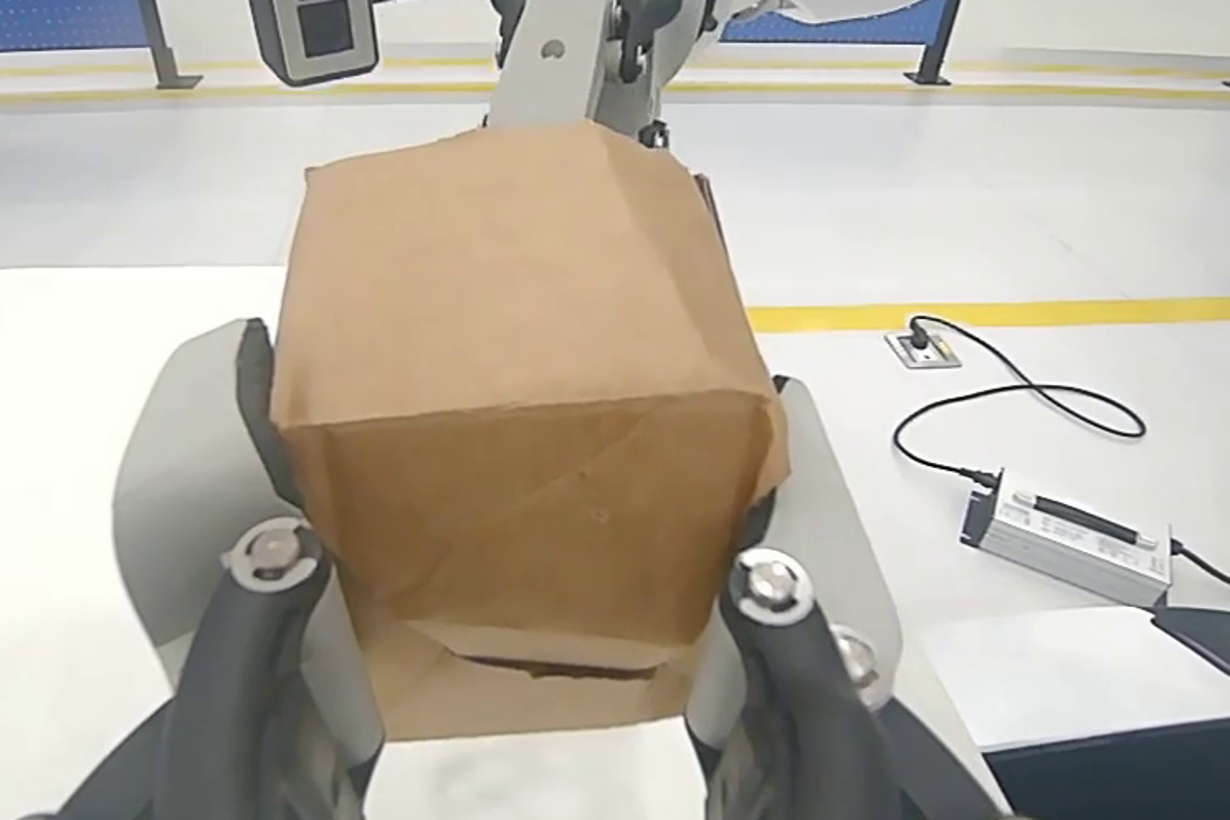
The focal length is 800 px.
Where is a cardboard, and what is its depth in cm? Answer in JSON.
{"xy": [526, 409], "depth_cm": 9.9}
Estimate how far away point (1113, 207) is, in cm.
216.5
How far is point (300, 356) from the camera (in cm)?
10.8
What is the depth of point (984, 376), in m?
1.57
